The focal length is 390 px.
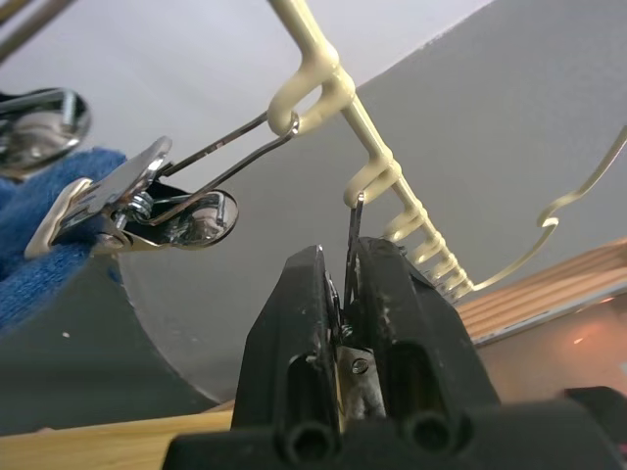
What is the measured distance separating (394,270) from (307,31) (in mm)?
53

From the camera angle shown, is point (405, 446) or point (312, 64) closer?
point (405, 446)

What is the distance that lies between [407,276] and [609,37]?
34.39 inches

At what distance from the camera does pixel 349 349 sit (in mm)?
84

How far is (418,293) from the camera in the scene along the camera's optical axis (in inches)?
2.92

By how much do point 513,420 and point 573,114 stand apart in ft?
2.655

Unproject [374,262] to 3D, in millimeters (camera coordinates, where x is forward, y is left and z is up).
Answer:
(83, -13, -6)

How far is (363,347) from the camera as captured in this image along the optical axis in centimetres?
8.3

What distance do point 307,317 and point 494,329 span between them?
0.429 metres

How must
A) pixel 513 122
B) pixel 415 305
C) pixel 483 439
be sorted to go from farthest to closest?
pixel 513 122 → pixel 415 305 → pixel 483 439

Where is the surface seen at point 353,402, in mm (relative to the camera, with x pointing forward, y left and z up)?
(82, -8, -36)

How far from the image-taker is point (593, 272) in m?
0.417

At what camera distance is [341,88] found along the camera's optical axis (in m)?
0.101

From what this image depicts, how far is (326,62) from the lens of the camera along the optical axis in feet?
0.284

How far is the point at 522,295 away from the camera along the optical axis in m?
0.442

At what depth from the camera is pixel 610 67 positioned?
0.677 m

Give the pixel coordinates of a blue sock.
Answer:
[37, 283]

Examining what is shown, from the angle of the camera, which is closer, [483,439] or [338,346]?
[483,439]
